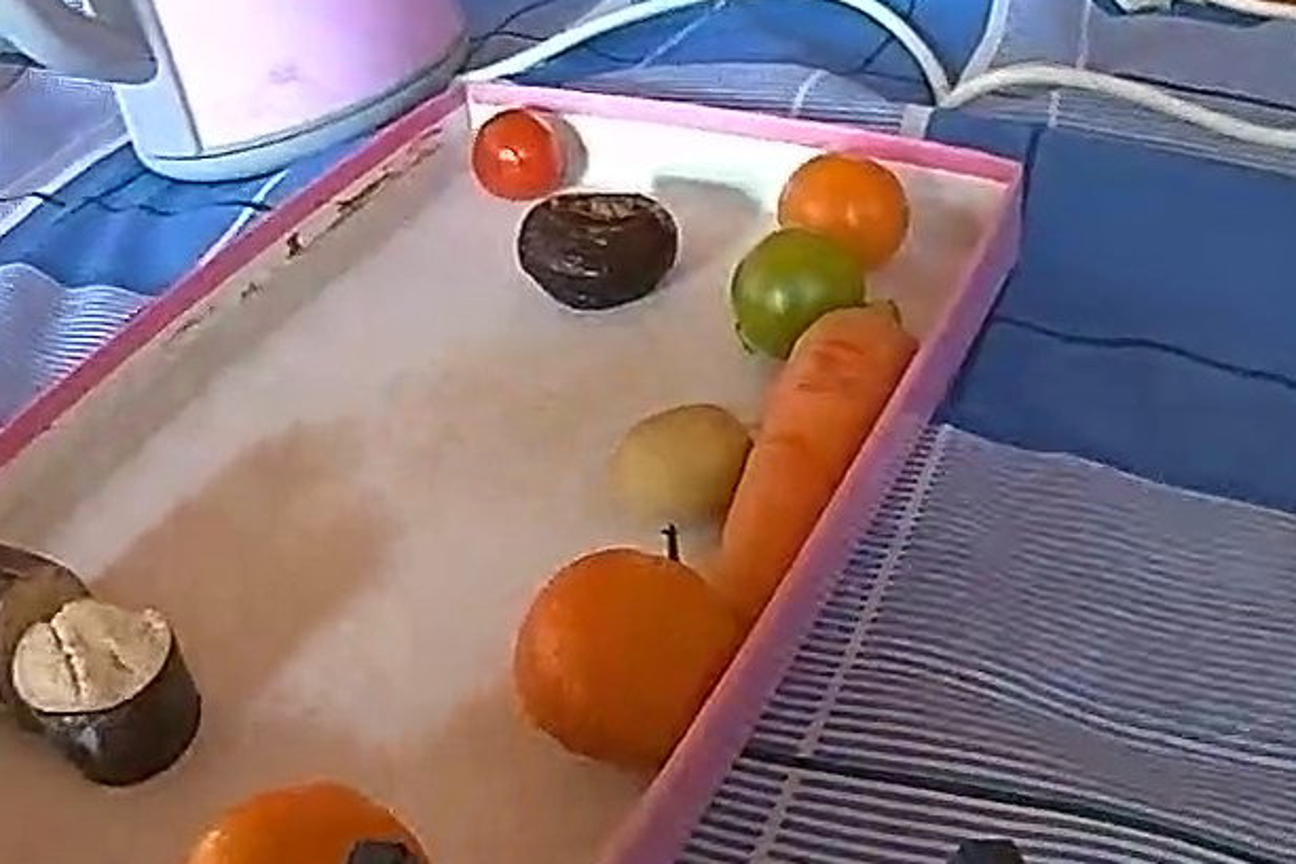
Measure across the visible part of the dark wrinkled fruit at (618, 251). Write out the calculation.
True size ≈ 4.2 cm
Opposite edges: (519, 251), (675, 251)
Size in the image = 675 - 519 = 156 px
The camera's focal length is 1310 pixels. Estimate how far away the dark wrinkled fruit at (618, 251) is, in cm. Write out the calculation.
Distance = focal length × true size / size in the image = 1310 × 4.2 / 156 = 35.3 cm
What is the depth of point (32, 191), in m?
0.484
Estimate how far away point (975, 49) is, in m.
0.465
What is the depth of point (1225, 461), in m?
0.289
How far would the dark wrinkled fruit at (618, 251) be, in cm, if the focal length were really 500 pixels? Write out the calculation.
Distance = focal length × true size / size in the image = 500 × 4.2 / 156 = 13.5 cm
